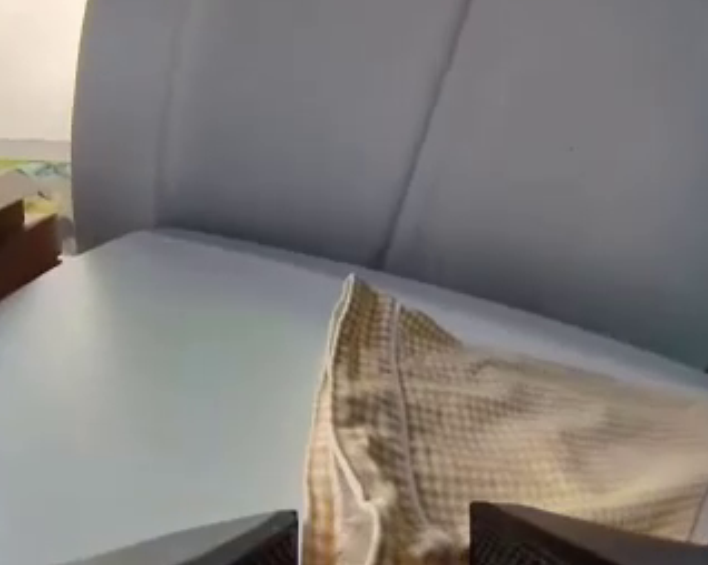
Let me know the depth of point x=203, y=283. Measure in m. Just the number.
0.259
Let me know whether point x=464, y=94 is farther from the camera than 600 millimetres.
no
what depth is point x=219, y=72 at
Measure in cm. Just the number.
30.1
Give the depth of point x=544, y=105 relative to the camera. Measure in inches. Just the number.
14.0
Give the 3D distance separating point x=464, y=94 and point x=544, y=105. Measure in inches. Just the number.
4.1
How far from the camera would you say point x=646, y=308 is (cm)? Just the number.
51.7
